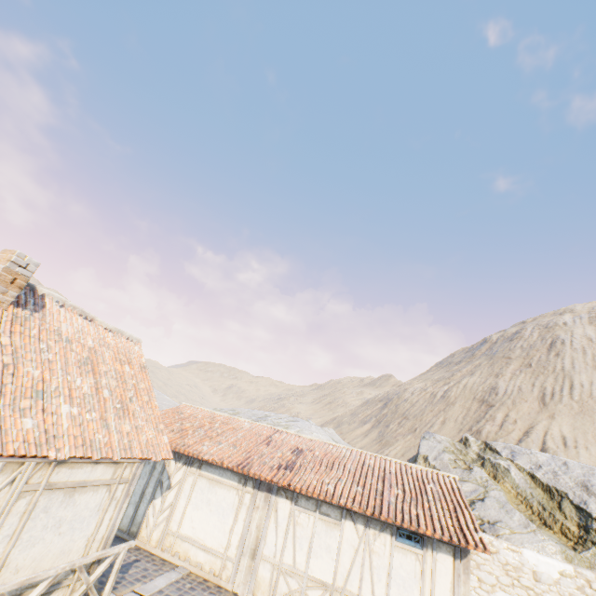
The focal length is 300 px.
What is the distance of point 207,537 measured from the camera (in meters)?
9.37

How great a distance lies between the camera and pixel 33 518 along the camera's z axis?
5270mm

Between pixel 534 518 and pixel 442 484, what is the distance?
7.15 meters

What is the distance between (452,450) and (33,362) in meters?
21.8

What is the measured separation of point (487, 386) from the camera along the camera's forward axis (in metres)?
49.3

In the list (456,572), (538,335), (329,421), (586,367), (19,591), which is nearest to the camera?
(19,591)

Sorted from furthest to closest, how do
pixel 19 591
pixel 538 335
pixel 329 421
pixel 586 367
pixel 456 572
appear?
pixel 329 421 > pixel 538 335 > pixel 586 367 > pixel 456 572 > pixel 19 591

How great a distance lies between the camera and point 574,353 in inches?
1900

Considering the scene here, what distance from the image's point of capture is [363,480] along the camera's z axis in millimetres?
9672

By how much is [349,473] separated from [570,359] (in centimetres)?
5555

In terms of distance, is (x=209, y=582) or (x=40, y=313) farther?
(x=209, y=582)

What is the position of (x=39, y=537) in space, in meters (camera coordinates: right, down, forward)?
(-4.68, 4.34, 5.39)

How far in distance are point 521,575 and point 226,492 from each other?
982 centimetres

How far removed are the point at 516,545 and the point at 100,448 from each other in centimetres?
1311

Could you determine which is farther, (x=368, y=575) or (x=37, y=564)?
(x=368, y=575)

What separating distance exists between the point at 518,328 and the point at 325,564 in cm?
8378

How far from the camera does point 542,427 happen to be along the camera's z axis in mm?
35250

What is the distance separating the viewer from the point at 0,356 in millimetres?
5496

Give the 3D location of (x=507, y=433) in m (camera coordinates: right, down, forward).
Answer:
(25.23, 16.35, 35.97)

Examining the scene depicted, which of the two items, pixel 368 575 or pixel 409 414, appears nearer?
pixel 368 575

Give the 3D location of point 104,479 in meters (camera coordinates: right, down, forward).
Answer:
(-4.25, 3.98, 6.55)

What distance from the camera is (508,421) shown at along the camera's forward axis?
3816 cm

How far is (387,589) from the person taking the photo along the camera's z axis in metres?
7.80
